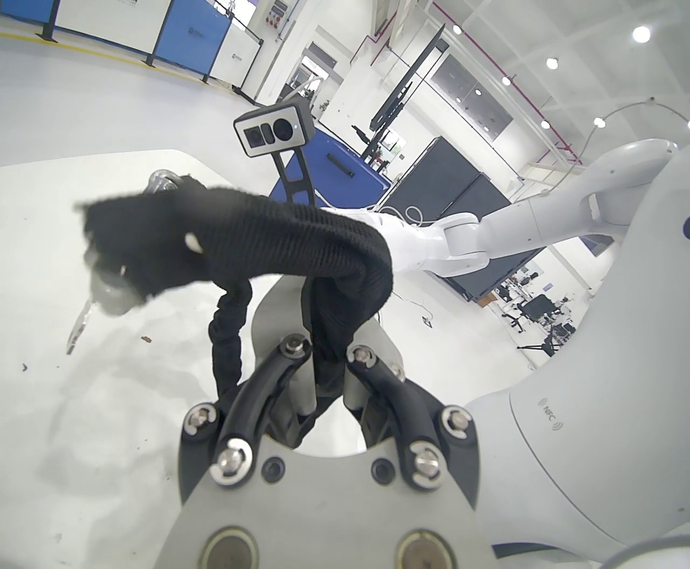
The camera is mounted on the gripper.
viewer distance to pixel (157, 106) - 236 cm.
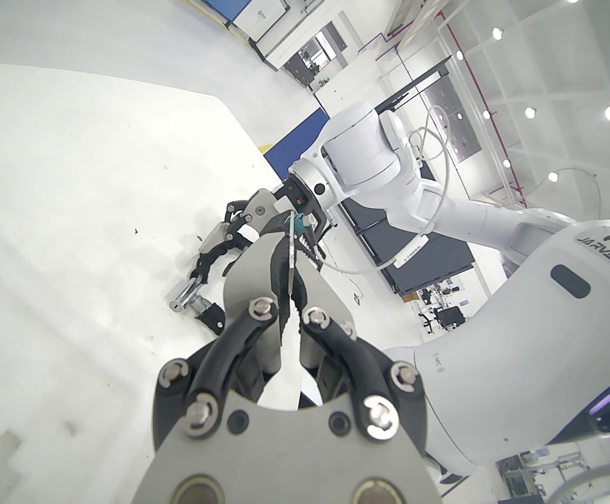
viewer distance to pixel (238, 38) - 421 cm.
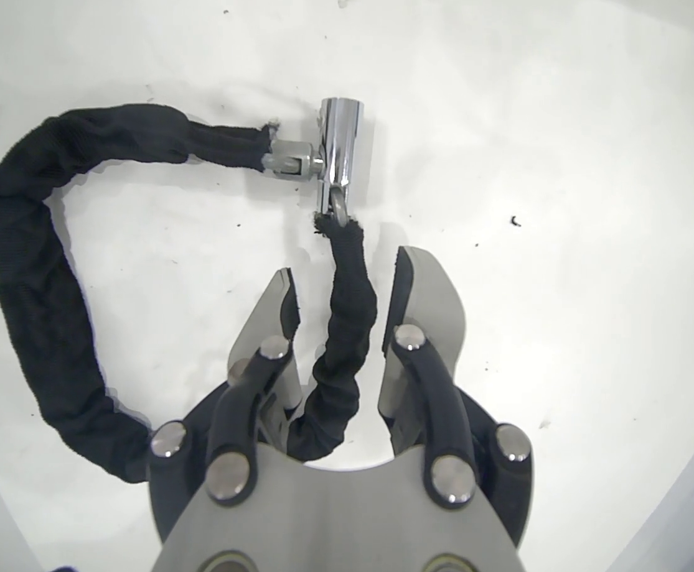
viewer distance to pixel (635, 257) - 17 cm.
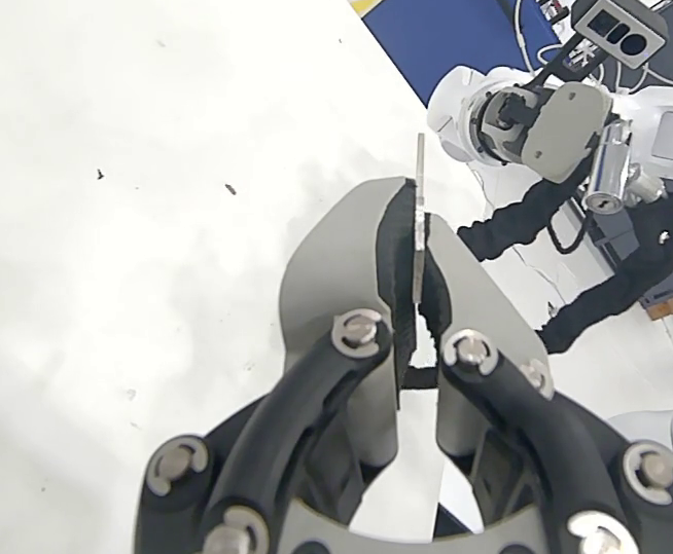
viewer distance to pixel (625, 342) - 370 cm.
